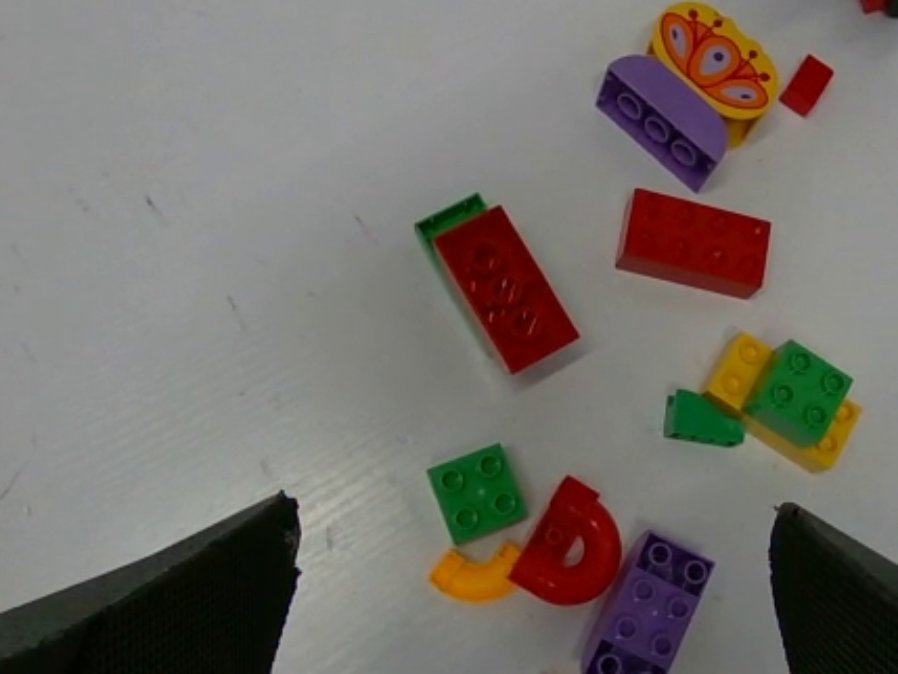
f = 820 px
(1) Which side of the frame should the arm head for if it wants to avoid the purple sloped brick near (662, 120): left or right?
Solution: left
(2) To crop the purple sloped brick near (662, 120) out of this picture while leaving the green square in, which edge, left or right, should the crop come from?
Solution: right
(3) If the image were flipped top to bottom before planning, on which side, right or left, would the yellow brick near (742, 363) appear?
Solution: right
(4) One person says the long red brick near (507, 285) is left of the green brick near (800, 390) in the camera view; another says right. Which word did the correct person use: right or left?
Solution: left
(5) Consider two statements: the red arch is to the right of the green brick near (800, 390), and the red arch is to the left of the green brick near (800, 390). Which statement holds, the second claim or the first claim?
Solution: the second claim
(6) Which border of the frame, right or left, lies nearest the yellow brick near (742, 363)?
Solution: right
